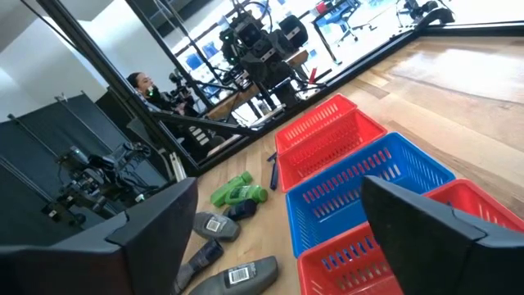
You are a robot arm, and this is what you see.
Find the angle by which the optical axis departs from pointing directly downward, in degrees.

70

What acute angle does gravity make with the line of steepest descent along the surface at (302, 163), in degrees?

8

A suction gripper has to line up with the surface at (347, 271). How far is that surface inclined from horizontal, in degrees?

86

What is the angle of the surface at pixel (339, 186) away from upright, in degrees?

7

